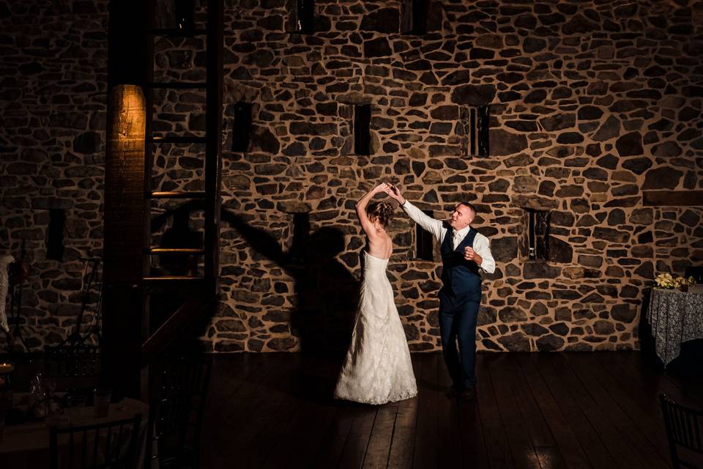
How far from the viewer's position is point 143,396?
417 centimetres

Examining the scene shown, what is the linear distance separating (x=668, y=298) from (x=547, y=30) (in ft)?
11.0

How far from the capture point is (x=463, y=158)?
830 centimetres

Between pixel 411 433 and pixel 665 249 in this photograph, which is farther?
pixel 665 249

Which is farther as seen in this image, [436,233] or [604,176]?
[604,176]

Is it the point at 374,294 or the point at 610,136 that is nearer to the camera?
the point at 374,294

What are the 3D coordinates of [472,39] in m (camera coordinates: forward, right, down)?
(8.34, 1.42, -2.28)

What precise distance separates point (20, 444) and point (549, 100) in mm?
6897

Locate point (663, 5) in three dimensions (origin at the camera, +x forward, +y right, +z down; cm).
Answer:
(821, 358, -263)

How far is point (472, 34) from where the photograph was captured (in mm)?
8344

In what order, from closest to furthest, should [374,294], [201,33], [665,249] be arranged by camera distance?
[201,33], [374,294], [665,249]

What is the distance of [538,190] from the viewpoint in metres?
8.27

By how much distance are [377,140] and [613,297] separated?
10.7 feet

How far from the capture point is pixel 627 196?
823 centimetres

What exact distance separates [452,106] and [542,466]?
4819 mm

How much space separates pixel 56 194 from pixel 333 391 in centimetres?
438

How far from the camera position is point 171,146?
27.3 feet

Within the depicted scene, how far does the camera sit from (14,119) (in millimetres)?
8469

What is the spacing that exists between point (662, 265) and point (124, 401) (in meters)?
6.55

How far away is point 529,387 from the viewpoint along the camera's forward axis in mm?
6605

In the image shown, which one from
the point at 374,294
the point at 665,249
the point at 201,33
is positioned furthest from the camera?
the point at 665,249

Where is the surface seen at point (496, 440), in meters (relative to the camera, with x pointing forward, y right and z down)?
(5.04, 1.02, 1.45)

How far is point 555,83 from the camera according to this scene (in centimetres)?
831
